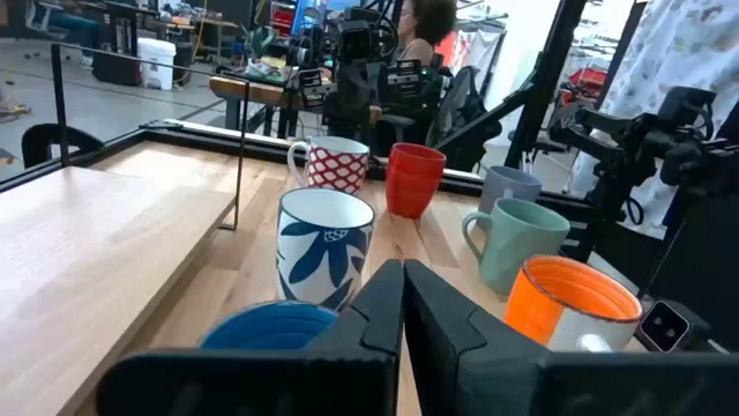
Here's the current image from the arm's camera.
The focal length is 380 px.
I'm wondering how far the surface at (139, 272) is from the surface at (265, 42). No need to be exact.
Answer:
2286 mm
Guess how far the surface at (345, 217) is from the lens. No need to be exact.
Answer:
342 mm
Is it the surface at (169, 368) or the surface at (681, 340) that's closer to the camera?
Answer:
the surface at (169, 368)
Along the viewing direction, how far away is the surface at (139, 318)? No need to be exact.
Answer:
252 mm
